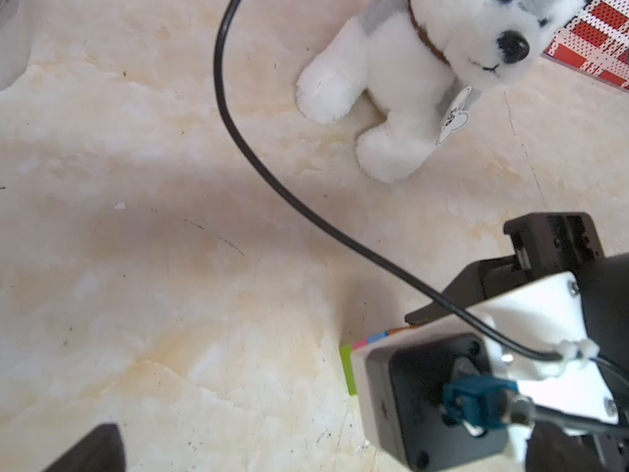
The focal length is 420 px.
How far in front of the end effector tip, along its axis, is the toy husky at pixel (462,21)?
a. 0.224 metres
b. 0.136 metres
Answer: a
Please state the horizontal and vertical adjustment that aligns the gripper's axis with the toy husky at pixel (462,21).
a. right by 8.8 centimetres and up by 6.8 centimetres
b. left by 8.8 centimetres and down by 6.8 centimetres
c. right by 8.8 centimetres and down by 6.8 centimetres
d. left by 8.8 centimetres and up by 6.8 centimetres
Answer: a
